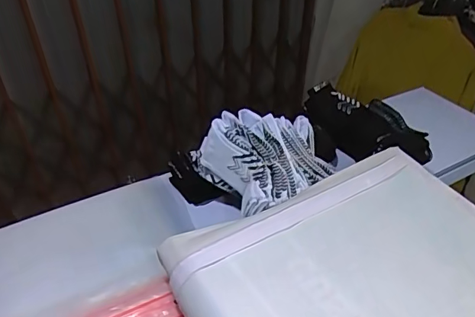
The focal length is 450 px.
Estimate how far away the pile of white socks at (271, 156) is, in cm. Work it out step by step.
Edges: (201, 177), (306, 117)
Physical size ≈ 20.7 cm
Size in pixels = sqrt((306 - 201)^2 + (177 - 117)^2) = 121 px
Depth = focal length * physical size / size in pixels = 450 * 20.7 / 121 = 77.0 cm
